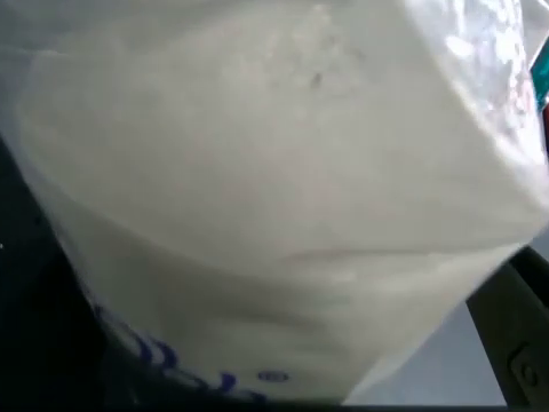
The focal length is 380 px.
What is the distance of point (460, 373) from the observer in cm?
19.0

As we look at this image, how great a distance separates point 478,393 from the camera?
0.185m

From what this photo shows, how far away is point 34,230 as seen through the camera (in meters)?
0.206

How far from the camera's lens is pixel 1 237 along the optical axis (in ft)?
0.615

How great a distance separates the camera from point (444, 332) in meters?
0.208

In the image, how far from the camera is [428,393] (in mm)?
182
